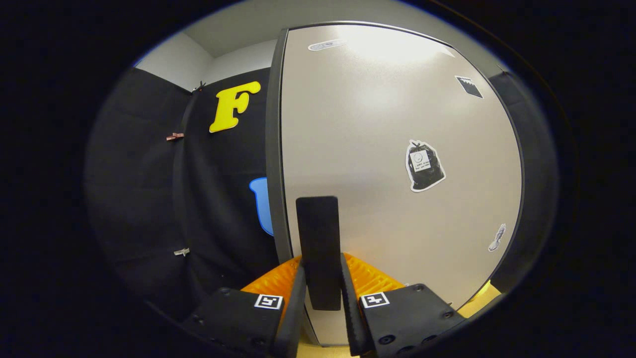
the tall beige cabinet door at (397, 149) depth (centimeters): 16.6
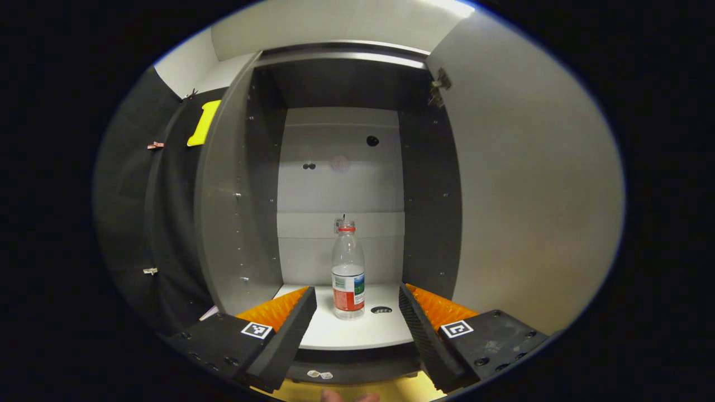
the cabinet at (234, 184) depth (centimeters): 24.2
